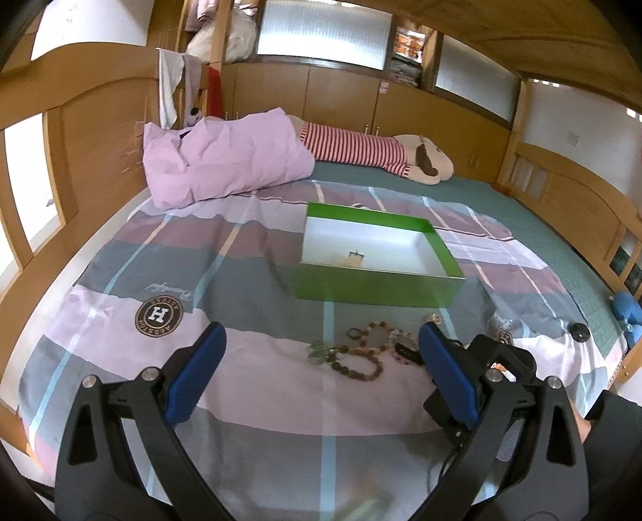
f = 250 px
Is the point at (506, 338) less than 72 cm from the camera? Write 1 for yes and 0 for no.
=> 1
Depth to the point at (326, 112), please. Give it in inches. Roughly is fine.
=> 45 in
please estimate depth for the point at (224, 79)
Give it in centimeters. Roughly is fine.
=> 97 cm
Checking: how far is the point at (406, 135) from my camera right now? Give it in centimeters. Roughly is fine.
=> 112 cm
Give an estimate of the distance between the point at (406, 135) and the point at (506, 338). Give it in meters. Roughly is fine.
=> 1.10 m
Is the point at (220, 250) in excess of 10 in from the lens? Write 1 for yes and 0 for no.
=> 1
